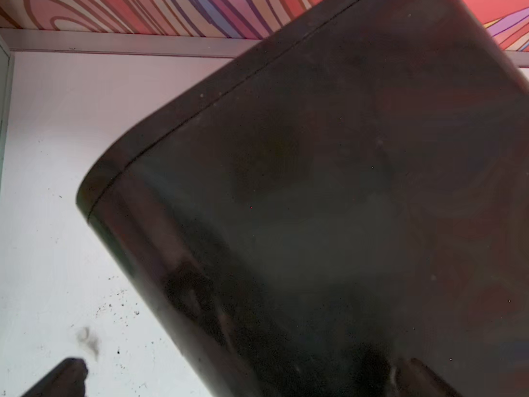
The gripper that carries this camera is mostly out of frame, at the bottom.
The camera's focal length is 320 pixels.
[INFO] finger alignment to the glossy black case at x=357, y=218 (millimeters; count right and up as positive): (+40, +32)
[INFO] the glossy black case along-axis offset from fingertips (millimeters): 33
